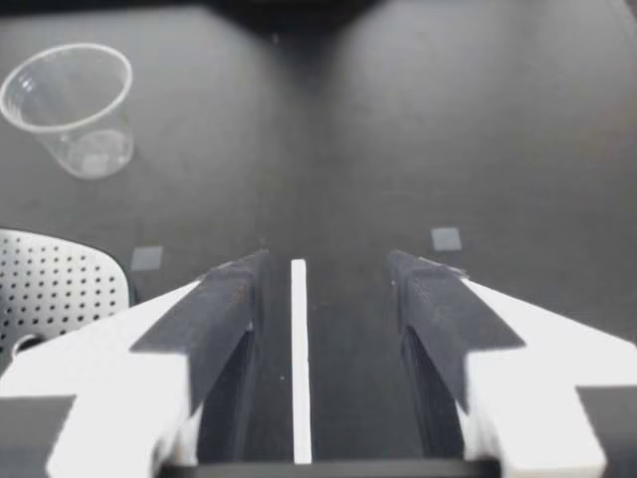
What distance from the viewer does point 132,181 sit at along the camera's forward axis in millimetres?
470

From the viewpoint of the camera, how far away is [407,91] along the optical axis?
51.8 cm

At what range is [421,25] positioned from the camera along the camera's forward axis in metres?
0.566

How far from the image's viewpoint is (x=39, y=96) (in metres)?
0.451

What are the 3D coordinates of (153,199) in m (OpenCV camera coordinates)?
(-0.133, -0.026, 0.460)

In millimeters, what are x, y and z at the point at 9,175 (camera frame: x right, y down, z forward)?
(-248, -45, 477)

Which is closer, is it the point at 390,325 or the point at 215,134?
the point at 390,325

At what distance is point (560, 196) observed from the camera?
1.485ft

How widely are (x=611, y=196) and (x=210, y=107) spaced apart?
0.313 metres

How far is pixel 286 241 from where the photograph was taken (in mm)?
436

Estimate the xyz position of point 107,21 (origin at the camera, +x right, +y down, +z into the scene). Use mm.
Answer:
(-211, -196, 580)

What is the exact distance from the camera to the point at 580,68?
529 mm

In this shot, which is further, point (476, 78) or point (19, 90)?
point (476, 78)

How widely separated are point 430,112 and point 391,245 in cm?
13.3

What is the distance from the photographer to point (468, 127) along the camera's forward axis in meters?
0.493

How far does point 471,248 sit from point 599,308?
89mm

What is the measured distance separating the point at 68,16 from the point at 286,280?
0.359 metres

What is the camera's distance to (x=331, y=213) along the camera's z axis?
449mm

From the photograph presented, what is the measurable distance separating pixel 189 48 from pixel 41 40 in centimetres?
13.7

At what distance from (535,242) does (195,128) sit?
0.888ft

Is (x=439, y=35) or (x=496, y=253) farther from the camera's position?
(x=439, y=35)
